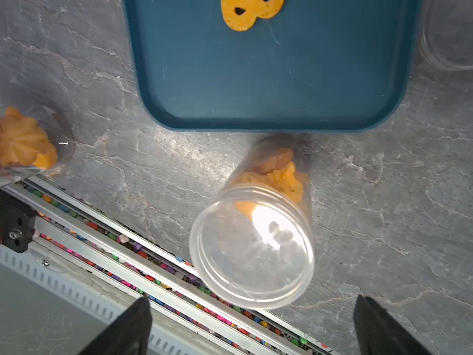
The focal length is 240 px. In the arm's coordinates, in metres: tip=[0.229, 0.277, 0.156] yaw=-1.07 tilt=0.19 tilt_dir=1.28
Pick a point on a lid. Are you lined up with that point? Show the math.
Lid: pixel (258, 212)
Spot straight below the gripper: (274, 183)
Error right in the image ~ -0.003 m
Error up in the image ~ 0.022 m (measured parallel to the ground, though from here the point appears below the landing spot)
Image right, in the arm's axes = (cos(yaw), sin(yaw)) = (cos(-1.07), sin(-1.07)) = (0.480, -0.877)
Image up, in the arm's axes = (-sin(yaw), cos(yaw)) = (0.877, 0.480)
Move = error right * image right + error up * image up = -0.003 * (0.480, -0.877) + 0.022 * (0.877, 0.480) = (0.018, 0.013) m
New position = tip + move = (0.229, 0.277) + (0.018, 0.013) = (0.247, 0.290) m
Length of the move = sqrt(0.018**2 + 0.013**2) = 0.022 m
Lined up (within 0.02 m)? 0.022 >= 0.02, so no
